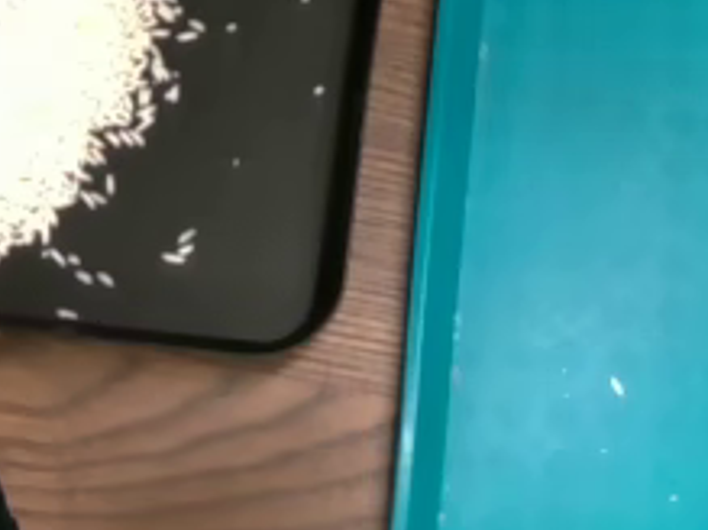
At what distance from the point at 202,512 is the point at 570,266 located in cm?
14.0

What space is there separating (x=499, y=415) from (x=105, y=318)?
0.422ft

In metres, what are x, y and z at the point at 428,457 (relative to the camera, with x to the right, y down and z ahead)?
(0.024, 0.059, 0.336)

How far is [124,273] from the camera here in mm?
353

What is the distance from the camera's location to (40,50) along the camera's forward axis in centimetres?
36.4

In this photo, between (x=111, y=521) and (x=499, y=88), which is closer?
(x=111, y=521)

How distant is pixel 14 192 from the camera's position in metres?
0.355

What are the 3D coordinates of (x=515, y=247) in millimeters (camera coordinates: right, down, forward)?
(55, -6, 354)

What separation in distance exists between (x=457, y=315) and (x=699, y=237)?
0.090 meters

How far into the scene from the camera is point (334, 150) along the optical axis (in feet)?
1.182

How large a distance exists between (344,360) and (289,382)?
1.9 centimetres

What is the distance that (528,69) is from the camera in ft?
1.200

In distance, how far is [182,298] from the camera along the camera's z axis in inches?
13.84

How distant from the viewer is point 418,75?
0.369 metres

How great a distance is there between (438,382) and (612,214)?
0.275 ft

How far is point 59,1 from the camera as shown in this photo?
367 mm

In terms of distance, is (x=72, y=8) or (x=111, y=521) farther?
(x=72, y=8)

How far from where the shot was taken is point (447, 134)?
0.352 meters

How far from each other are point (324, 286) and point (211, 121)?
6.8 cm

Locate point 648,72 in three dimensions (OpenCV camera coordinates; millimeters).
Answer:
(106, -69, 366)
